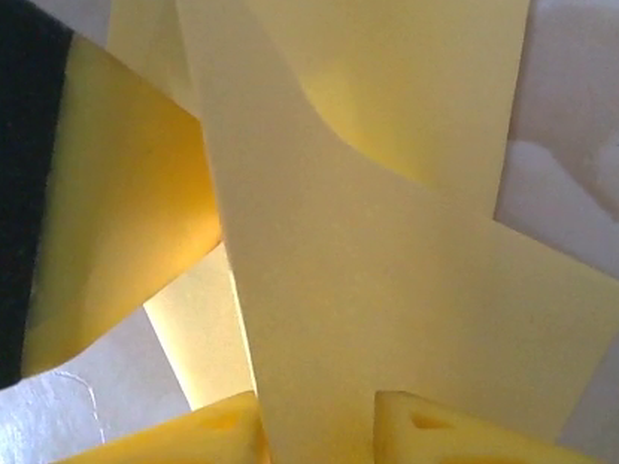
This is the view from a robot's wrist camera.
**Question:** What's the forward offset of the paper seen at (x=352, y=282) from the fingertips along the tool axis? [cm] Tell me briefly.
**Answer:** The gripper's remaining advance to be level with the paper seen at (x=352, y=282) is 1.4 centimetres.

